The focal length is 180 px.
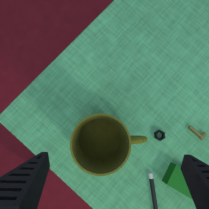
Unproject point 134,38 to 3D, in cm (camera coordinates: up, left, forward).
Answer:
(14.8, -6.6, 40.1)

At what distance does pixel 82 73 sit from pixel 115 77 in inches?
2.73

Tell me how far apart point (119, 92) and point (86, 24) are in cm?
116.9

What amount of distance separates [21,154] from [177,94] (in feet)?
3.851

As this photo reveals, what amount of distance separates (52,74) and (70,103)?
74mm

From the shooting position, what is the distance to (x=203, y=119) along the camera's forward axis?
0.386 m

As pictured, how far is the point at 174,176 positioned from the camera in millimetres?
342

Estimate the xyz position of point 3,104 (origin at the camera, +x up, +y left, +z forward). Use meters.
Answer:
(-0.001, 0.706, 1.271)

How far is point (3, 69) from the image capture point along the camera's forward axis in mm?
1302

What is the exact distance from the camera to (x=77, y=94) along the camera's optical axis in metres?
0.378

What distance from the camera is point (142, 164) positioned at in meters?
0.368

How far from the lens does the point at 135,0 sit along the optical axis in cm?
41.3

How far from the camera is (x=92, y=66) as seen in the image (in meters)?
0.388

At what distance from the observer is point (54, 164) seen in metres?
0.359

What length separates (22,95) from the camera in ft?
1.221

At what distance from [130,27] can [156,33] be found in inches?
2.37

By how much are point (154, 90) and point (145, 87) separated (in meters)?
0.020

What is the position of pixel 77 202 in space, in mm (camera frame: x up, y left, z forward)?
(-658, 185, 1215)
